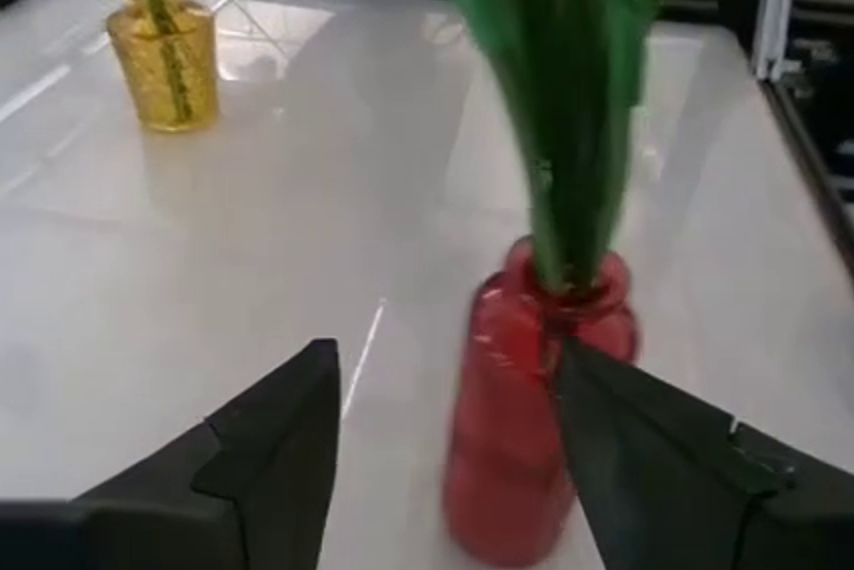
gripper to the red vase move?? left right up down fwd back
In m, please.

0.028 m right, 0.088 m down, 0.076 m forward

